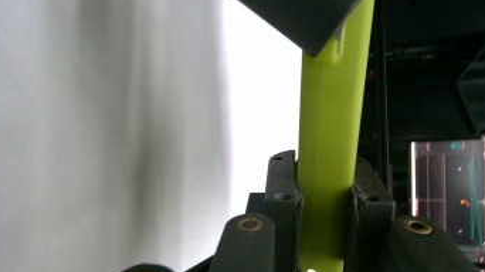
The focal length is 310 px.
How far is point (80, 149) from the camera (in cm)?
10.4
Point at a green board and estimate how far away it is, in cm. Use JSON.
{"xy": [333, 71], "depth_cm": 7.3}
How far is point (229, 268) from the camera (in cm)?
5.5
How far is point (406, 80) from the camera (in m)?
1.52
